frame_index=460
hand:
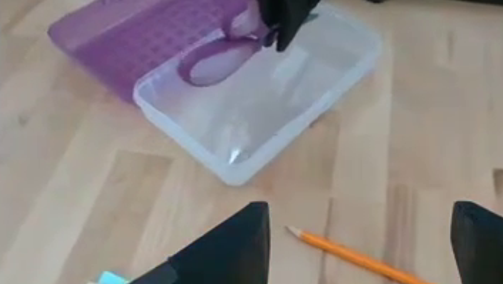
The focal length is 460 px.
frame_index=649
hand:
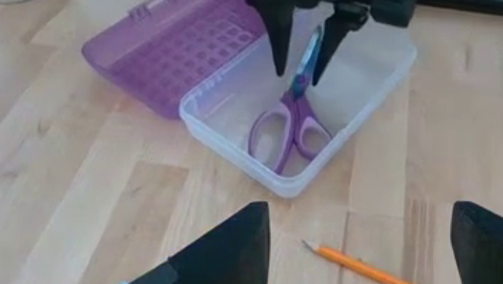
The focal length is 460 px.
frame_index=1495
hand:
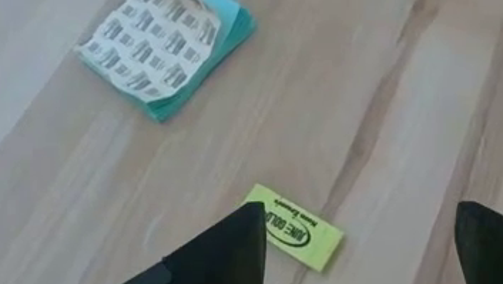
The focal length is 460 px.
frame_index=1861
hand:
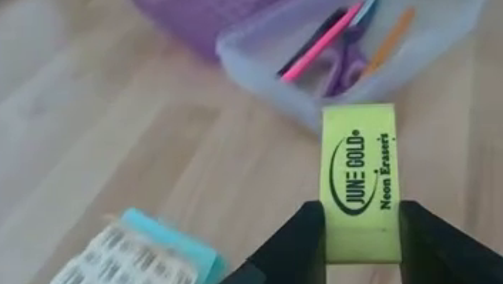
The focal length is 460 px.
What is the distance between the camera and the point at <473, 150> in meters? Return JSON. {"estimate_m": 0.299}
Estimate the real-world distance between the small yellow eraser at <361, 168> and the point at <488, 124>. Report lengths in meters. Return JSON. {"estimate_m": 0.247}
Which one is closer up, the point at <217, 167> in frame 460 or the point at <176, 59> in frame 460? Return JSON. {"estimate": "point at <217, 167> in frame 460"}
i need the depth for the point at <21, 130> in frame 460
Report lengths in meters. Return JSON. {"estimate_m": 0.451}
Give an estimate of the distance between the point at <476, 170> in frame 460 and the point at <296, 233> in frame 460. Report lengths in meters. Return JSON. {"estimate_m": 0.170}
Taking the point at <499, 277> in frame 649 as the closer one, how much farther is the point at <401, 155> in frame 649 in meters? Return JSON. {"estimate_m": 0.328}
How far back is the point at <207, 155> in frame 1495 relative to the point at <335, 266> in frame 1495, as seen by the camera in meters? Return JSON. {"estimate_m": 0.045}
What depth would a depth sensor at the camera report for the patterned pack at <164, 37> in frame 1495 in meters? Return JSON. {"estimate_m": 0.265}
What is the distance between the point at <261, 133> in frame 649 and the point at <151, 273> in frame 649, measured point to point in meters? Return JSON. {"estimate_m": 0.357}
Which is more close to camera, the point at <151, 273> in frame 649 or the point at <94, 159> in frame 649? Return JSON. {"estimate": "point at <151, 273> in frame 649"}
